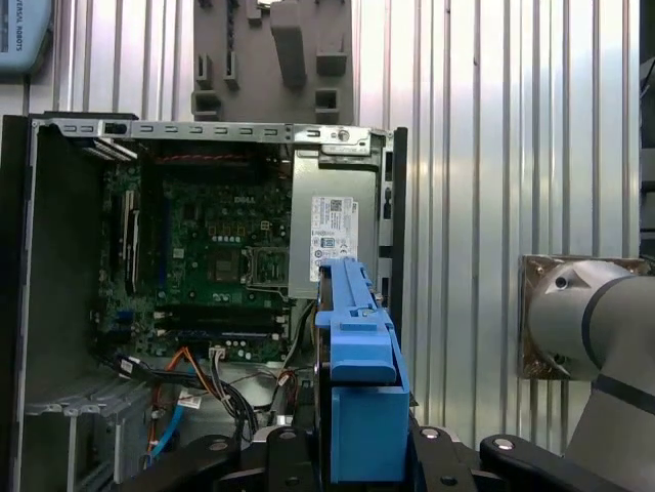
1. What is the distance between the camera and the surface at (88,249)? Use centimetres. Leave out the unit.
47.6
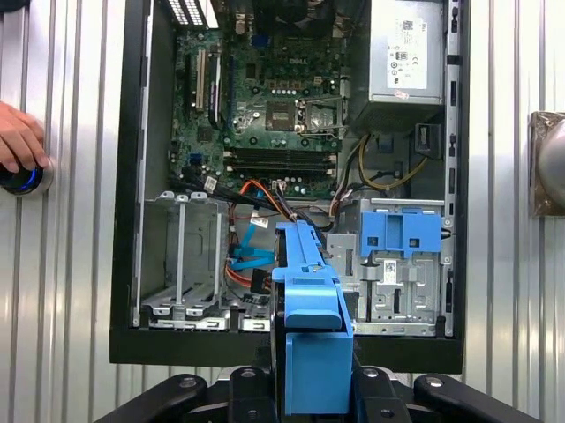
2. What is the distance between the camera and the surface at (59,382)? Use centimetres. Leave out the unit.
52.0
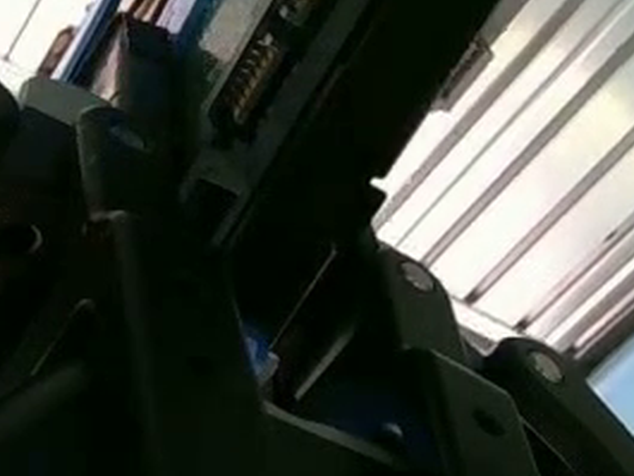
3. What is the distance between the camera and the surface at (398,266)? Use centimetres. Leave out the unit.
12.8
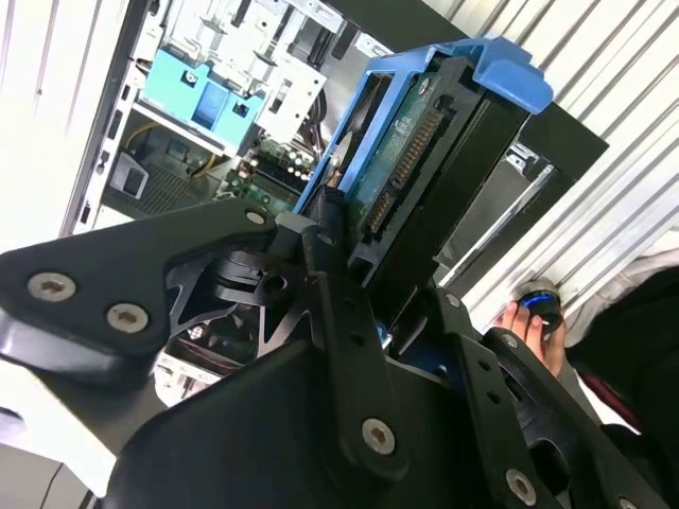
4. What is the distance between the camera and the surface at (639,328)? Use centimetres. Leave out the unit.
84.8
